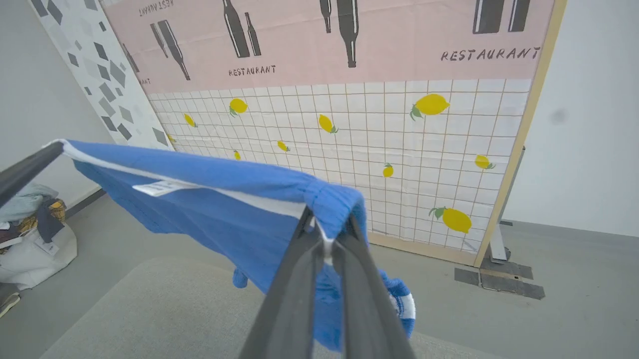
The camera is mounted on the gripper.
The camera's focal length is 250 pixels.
Along the viewing direction, how far away is the spot at (x=316, y=25)?
(A) 57.9cm
(B) 26.6cm
(C) 125.9cm
(A)
Measured from the camera, is the spot at (x=348, y=146) farther than the spot at (x=168, y=124)?
(A) No
(B) Yes
(A)
The panel at (x=400, y=139) is how far from the camera?
(A) 65.9cm
(B) 40.9cm
(A)
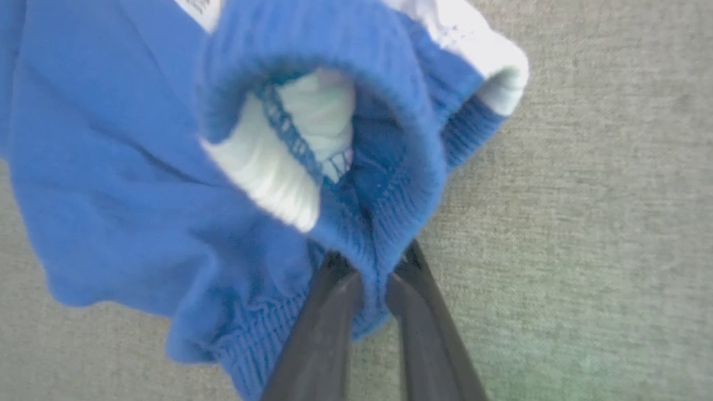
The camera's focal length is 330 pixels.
Along the viewing direction, how far away is the spot at (x=564, y=344)?
(A) 8.5cm
(B) 4.0cm
(A)
The spot at (x=38, y=351) is how far from the camera?
(A) 8.4cm
(B) 14.6cm
(B)
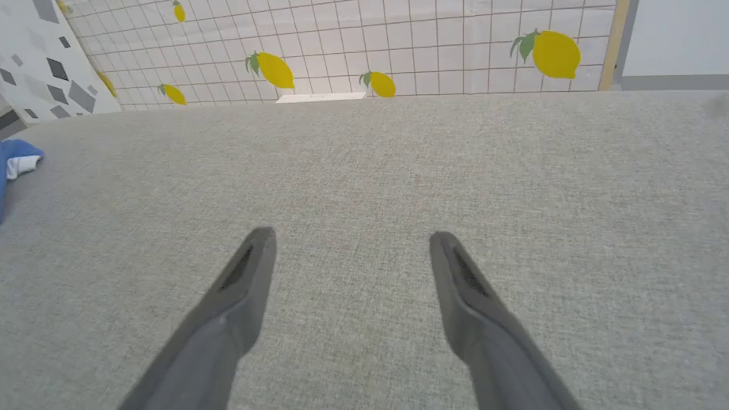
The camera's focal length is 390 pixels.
Along the viewing direction, how far away is the spot at (x=320, y=24)?
(A) 57.5cm
(B) 113.5cm
(C) 80.8cm
(D) 40.9cm
(C)
The spot at (x=537, y=168) is how far from the camera?
(A) 170.5cm
(B) 43.6cm
(C) 22.0cm
(D) 86.2cm
(C)
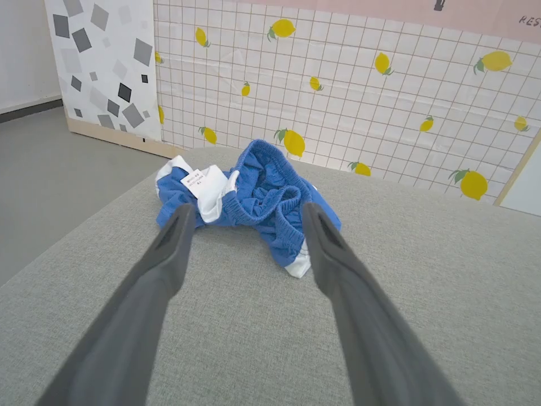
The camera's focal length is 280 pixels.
Along the viewing direction, how far away is the small white label at (x=194, y=180)?
(A) 19.5cm
(B) 44.2cm
(C) 29.3cm
(D) 66.7cm
(C)
The gathered waistband at (x=267, y=163) is how far from the camera?
(A) 33.5cm
(B) 73.7cm
(A)
